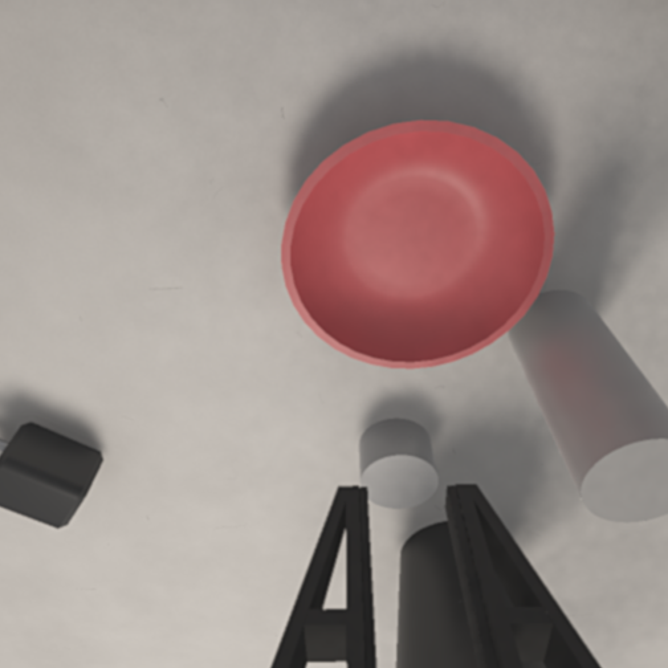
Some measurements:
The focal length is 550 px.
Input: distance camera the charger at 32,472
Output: about 23cm
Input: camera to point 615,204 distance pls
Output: about 19cm
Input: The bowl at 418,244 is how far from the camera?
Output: about 19cm
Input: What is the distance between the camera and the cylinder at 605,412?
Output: about 15cm
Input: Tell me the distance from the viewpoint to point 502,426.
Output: about 25cm
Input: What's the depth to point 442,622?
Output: about 24cm
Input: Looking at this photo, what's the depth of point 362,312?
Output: about 20cm
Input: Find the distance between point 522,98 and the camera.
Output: about 17cm
